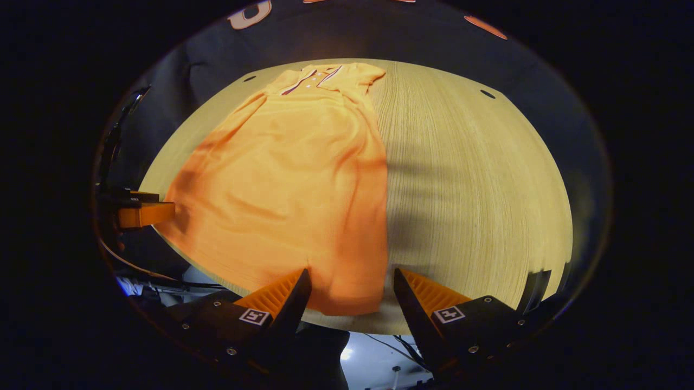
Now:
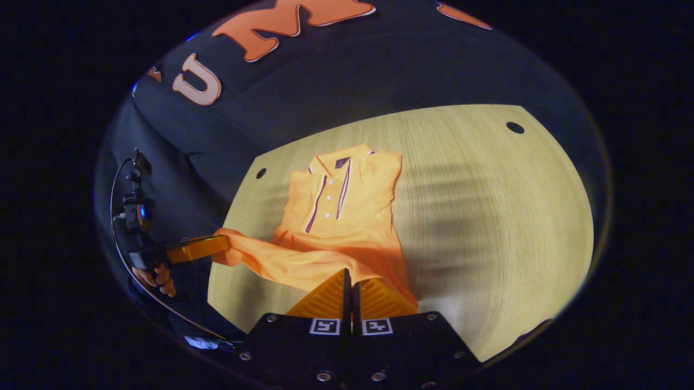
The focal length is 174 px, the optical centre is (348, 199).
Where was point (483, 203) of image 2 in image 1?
[450, 106]
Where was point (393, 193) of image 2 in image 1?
[373, 82]
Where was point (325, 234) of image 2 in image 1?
[301, 93]
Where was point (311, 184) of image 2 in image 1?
[300, 74]
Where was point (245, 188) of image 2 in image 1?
[227, 90]
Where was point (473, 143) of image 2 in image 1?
[447, 85]
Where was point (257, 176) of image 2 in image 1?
[244, 80]
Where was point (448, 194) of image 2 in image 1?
[419, 93]
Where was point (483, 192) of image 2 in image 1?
[450, 102]
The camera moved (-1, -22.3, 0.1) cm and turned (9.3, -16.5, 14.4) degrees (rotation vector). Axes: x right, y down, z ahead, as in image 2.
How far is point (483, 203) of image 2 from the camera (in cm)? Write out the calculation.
Same point in image 1: (450, 106)
Lens distortion: too large to triangulate
Depth by eye ~ 21.9 cm
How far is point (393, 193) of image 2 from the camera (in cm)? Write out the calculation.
Same point in image 1: (373, 82)
Lens distortion: too large to triangulate
Depth by eye ~ 30.4 cm
